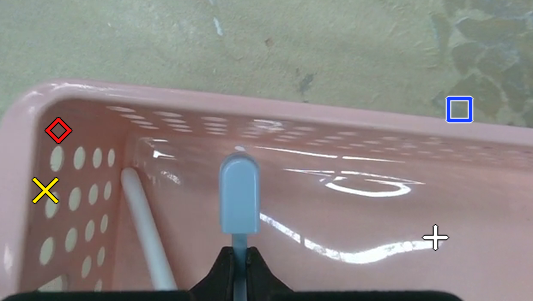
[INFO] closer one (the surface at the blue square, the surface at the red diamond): The surface at the red diamond.
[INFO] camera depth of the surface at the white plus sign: 8 inches.
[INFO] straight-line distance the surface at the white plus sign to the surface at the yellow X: 7 inches.
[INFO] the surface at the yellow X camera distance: 4 inches.
